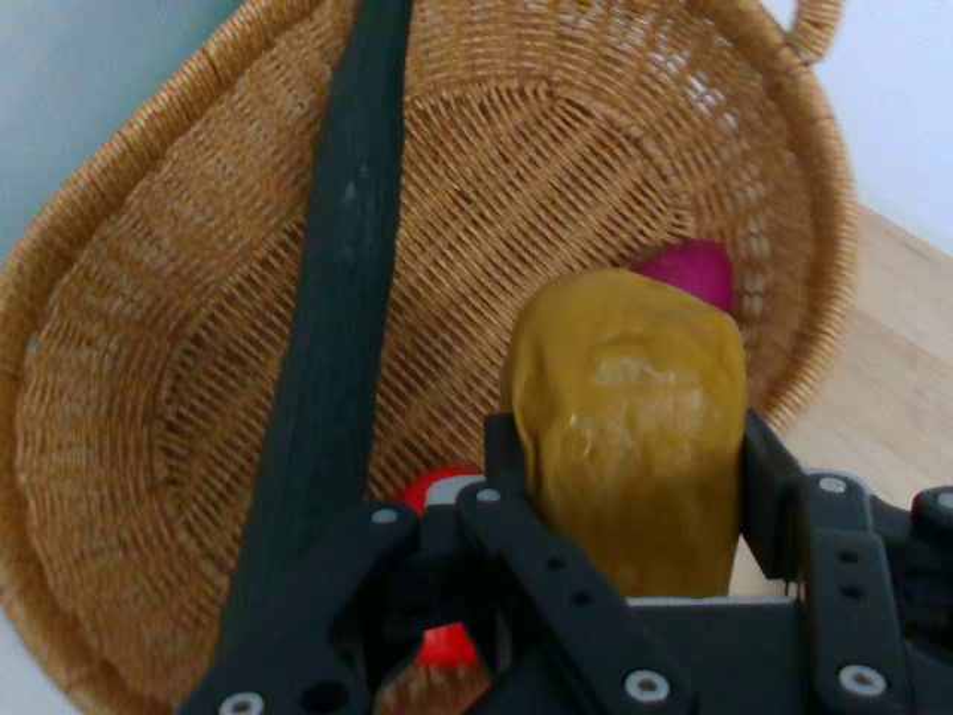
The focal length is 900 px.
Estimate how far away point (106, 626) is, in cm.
34.8
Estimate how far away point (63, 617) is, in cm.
34.0
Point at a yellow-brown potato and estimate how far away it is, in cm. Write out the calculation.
Pixel: (633, 416)
Edge pixels: (515, 419), (743, 419)
Size in the image = 743 − 515 = 228 px
Real size ≈ 4.3 cm
Depth = focal length × real size ÷ size in the image = 900 × 4.3 ÷ 228 = 17.0 cm
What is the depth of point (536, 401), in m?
0.171
